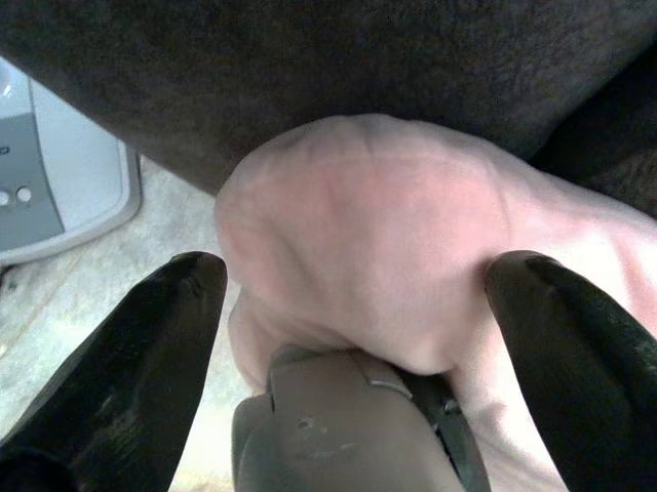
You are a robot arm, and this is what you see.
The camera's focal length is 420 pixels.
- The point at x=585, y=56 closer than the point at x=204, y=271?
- no
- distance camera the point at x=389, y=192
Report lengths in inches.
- 4.2 in
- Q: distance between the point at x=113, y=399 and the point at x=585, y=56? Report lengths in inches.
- 5.8 in
